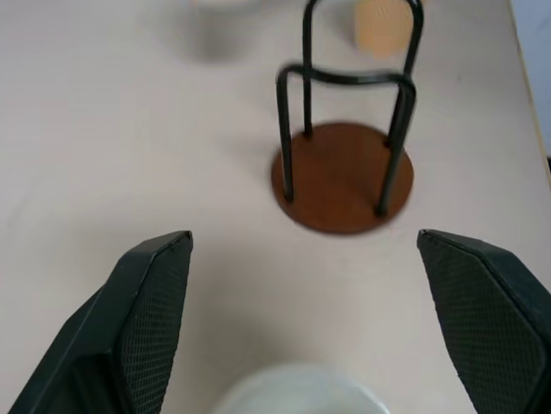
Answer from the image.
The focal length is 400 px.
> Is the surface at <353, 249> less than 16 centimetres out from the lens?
no
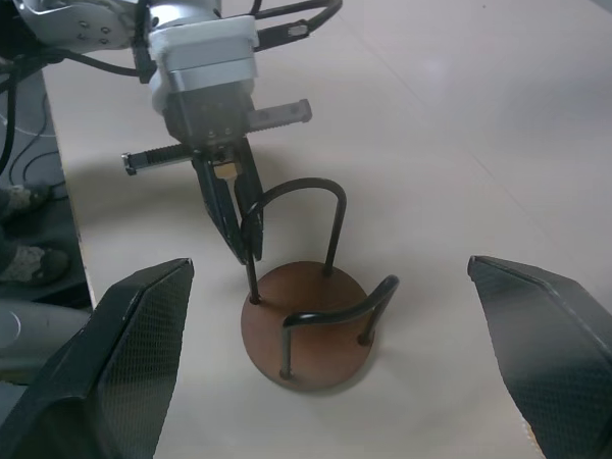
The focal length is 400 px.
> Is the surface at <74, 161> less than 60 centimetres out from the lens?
yes
